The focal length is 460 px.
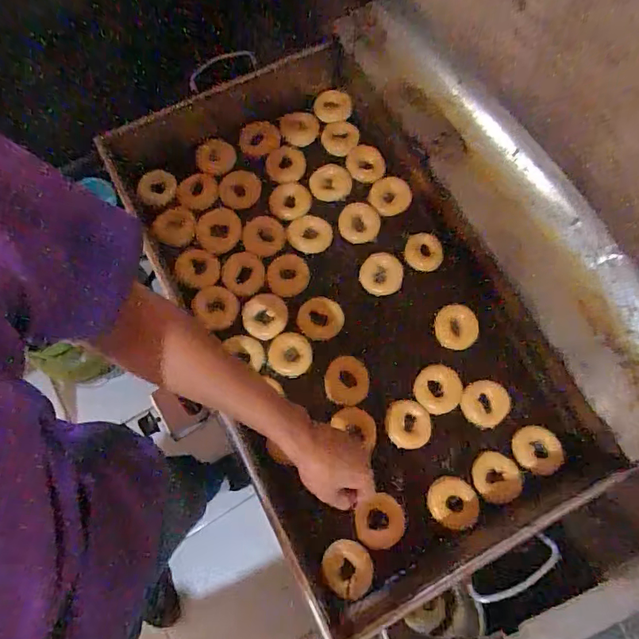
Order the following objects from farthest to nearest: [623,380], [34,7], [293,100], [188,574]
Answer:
[188,574]
[293,100]
[623,380]
[34,7]

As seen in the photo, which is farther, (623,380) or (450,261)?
(450,261)

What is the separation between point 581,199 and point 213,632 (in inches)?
58.86

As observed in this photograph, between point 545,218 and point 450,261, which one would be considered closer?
point 545,218

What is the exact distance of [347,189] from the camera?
858mm

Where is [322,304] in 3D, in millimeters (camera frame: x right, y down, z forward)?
(5, -26, 810)

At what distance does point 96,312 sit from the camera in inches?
17.94

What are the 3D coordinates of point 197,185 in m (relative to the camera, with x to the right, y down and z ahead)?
(-0.225, -0.246, 0.850)

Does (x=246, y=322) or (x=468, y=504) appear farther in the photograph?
(x=246, y=322)

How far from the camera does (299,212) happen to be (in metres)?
0.856

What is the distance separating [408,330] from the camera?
2.643 ft

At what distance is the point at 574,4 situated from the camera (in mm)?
528

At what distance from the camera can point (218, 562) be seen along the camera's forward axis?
54.02 inches

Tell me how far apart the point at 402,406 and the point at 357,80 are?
0.577 m

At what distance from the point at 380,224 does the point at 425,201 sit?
90 mm

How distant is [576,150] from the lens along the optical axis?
25.64 inches

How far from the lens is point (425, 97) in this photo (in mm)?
803

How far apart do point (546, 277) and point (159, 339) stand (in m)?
0.581

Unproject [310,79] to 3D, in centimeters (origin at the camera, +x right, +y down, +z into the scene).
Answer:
(-1.6, -44.0, 84.6)

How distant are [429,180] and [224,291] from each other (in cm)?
41.5

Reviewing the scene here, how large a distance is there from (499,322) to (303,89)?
1.823 ft

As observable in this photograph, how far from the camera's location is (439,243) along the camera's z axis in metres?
0.820

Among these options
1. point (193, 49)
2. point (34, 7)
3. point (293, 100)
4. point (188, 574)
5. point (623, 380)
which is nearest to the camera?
point (34, 7)
